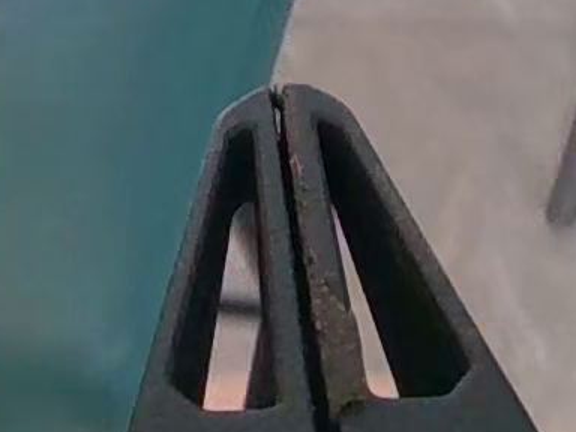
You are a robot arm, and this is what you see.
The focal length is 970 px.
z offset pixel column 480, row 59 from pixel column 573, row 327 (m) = 0.191
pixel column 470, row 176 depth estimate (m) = 1.030
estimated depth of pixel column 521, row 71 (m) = 1.106
